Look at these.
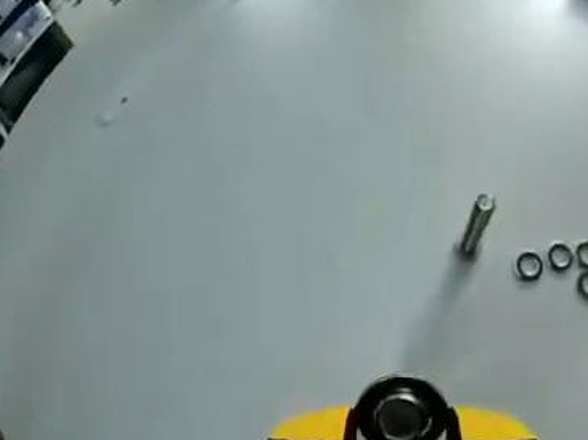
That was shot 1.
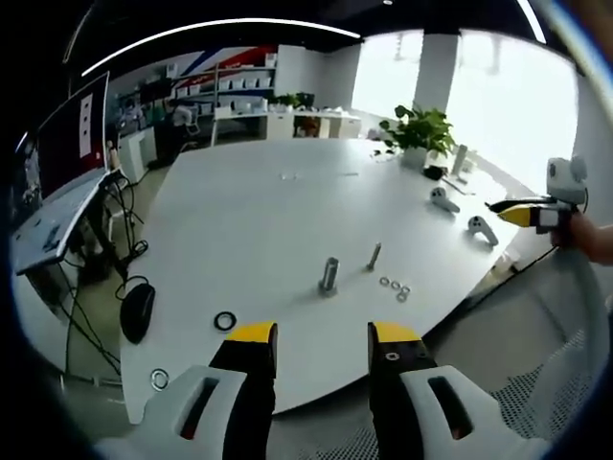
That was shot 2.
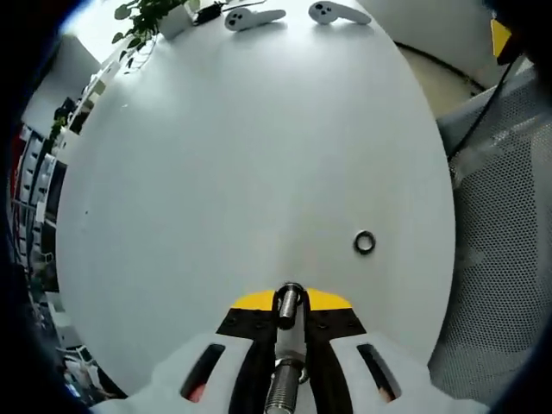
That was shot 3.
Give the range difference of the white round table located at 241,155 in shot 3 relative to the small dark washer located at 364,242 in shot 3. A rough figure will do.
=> 3 centimetres
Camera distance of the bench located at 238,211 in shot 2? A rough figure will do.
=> 47 centimetres
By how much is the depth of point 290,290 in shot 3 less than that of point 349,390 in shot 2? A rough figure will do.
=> 8 centimetres
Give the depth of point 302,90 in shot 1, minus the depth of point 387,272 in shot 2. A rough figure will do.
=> -9 centimetres
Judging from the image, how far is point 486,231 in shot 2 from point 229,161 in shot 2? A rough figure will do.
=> 99 centimetres
